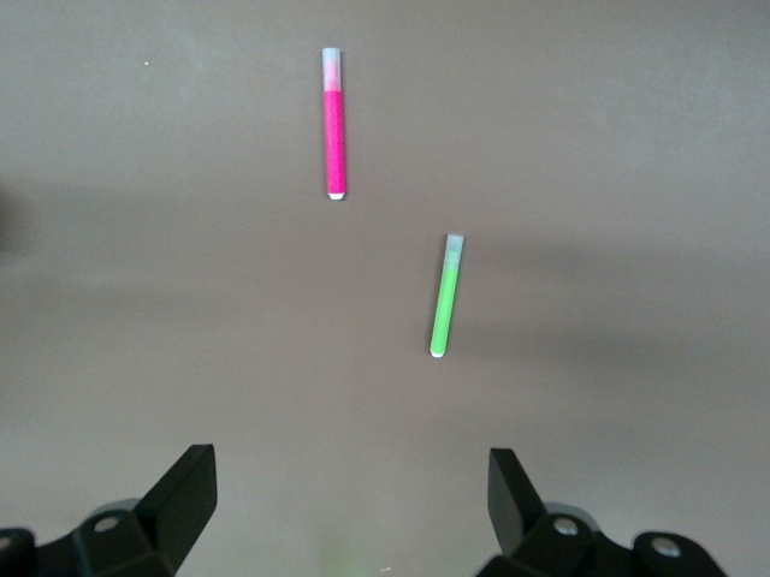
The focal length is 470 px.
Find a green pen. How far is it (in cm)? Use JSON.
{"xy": [452, 253], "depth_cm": 46.6}
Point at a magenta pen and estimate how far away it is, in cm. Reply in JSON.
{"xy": [332, 69], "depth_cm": 41.6}
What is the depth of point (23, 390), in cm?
53.3
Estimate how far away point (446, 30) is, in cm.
41.2
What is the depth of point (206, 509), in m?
0.14
